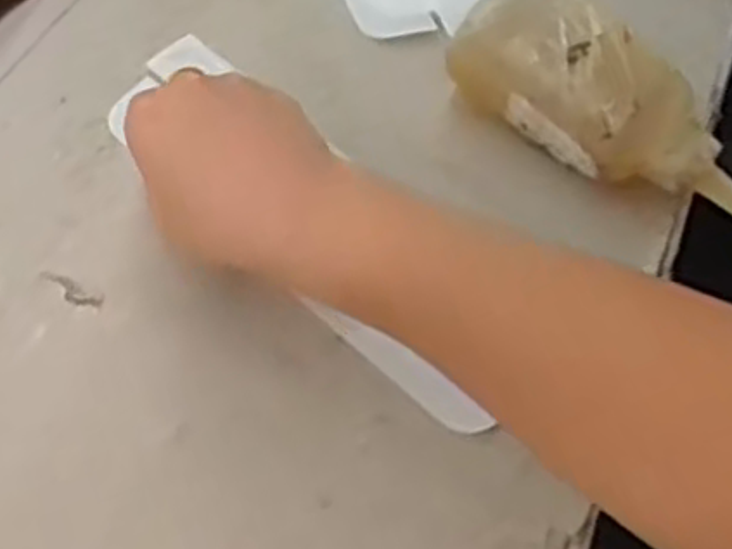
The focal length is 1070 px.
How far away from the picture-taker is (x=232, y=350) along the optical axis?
1.413 ft

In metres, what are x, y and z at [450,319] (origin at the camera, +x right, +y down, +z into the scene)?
(0.027, 0.014, 0.371)

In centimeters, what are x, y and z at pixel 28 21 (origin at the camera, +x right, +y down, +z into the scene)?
(-16.4, -12.3, 49.9)

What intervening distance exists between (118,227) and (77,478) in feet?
0.365

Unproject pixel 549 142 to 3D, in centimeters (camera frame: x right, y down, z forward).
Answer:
(7.9, -5.9, 49.2)

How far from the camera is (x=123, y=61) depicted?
1.651ft

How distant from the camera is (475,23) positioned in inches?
19.08

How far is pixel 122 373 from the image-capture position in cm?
41.4

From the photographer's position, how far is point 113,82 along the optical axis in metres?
0.495

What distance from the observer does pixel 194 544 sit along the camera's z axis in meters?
0.387

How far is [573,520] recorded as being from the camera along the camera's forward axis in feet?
1.360

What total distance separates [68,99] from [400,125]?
0.156m

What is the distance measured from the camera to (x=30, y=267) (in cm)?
43.2

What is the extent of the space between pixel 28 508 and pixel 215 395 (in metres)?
0.081

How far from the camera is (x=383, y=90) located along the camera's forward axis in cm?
51.3

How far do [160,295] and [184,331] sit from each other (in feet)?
0.063

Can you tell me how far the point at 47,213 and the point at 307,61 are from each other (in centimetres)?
15.1

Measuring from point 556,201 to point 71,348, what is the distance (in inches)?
8.60
